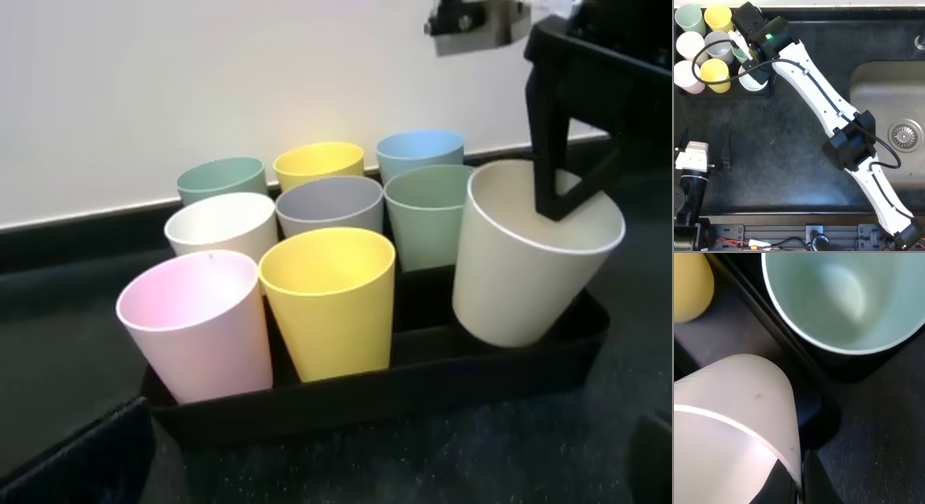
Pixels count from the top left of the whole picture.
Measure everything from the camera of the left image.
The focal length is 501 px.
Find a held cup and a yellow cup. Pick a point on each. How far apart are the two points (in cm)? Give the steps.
Held cup: at (526, 264), depth ≈ 23.5 cm
Yellow cup: at (330, 301), depth ≈ 25.1 cm
Difference across the image ≈ 9.5 cm
Depth difference = 25.1 - 23.5 = 1.6 cm
Distance = sqrt(difference across the image^2 + depth difference^2) = sqrt(9.5^2 + 1.6^2) = 9.6 cm
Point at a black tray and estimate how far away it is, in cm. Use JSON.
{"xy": [390, 384], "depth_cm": 27.5}
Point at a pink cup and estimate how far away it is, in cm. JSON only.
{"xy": [197, 333], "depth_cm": 24.7}
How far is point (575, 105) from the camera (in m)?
0.209
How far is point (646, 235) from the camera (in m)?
0.440
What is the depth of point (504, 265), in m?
0.242
